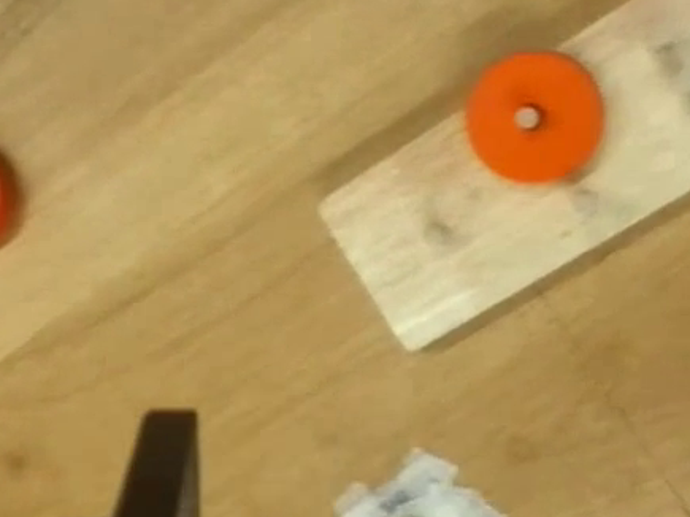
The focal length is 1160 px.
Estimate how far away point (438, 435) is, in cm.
36.6
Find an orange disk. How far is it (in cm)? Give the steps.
Location: (535, 99)
Opposite edges: (467, 118), (601, 118)
Apparent size = 601 - 467 = 134 px
Real size: about 3.7 cm
Distance from the camera = focal length * real size / apparent size = 1160 * 3.7 / 134 = 32.0 cm
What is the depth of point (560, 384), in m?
0.355
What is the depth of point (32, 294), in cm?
39.4
